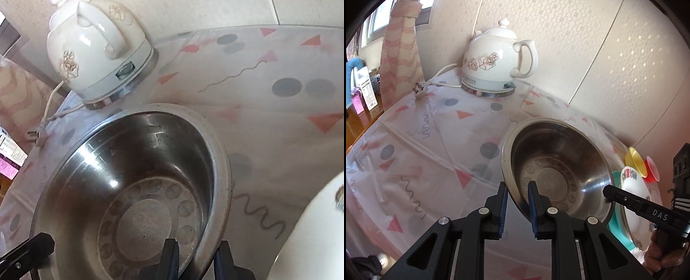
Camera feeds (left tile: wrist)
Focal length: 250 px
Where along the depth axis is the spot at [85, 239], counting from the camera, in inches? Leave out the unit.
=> 7.2
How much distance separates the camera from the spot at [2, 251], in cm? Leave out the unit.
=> 30.3
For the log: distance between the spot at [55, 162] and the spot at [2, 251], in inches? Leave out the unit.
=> 6.9
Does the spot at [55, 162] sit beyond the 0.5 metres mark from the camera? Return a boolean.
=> false
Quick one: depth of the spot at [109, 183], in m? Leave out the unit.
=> 0.201
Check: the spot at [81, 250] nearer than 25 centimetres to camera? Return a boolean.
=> true
